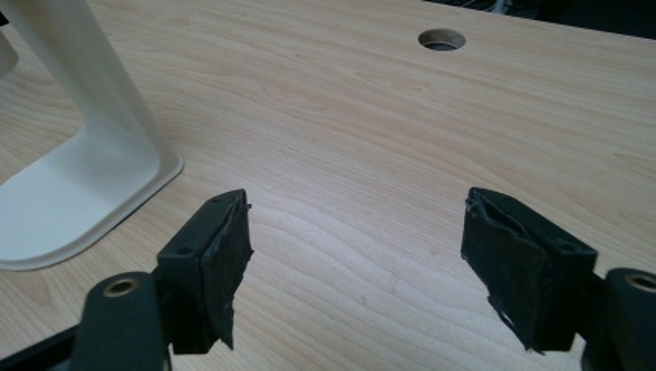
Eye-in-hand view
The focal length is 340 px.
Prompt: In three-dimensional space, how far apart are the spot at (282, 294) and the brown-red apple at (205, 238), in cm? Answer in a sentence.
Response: I can't answer that: there isn't a brown-red apple in the photo.

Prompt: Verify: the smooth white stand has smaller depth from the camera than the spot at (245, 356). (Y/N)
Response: N

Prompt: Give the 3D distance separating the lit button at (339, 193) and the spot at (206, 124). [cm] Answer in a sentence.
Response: I can't tell, because I don't see any lit button.

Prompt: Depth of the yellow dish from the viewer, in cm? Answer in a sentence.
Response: I can't find the yellow dish in this picture.

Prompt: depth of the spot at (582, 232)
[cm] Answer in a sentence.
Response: It's roughly 20.3 centimeters from the lens.

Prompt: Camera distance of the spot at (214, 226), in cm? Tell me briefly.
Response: 7.7 centimeters, roughly.

